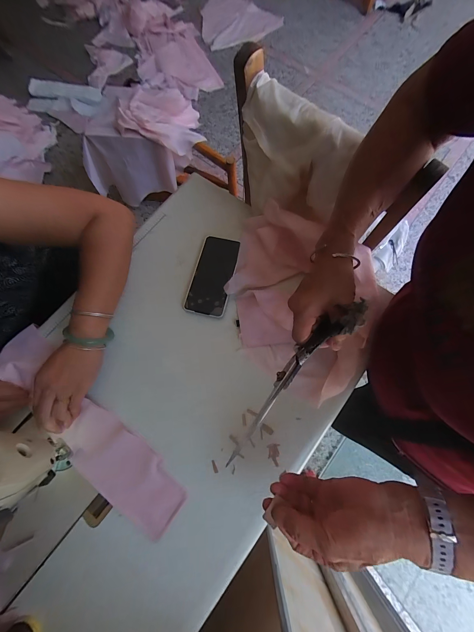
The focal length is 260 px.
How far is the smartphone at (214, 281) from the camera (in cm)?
49.2
